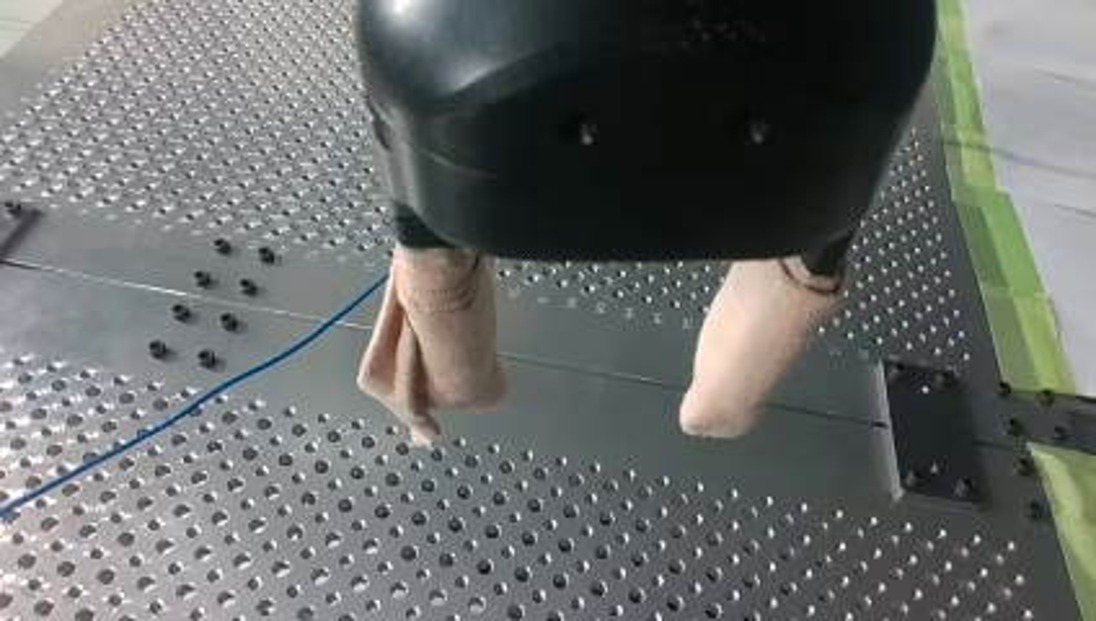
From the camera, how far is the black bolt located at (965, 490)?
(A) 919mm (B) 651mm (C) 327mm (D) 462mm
(D)

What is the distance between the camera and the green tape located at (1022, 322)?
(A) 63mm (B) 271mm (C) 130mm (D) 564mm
(D)

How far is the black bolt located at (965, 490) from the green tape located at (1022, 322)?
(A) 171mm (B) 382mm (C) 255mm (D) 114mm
(A)

